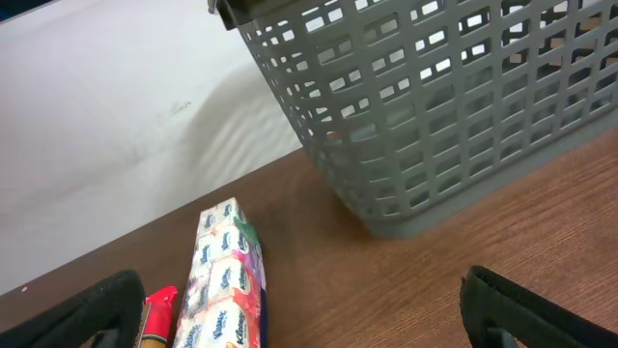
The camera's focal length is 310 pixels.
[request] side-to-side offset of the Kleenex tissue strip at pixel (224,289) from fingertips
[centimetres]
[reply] left 7.3cm
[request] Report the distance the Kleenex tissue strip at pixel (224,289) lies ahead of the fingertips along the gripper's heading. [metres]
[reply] about 0.127m
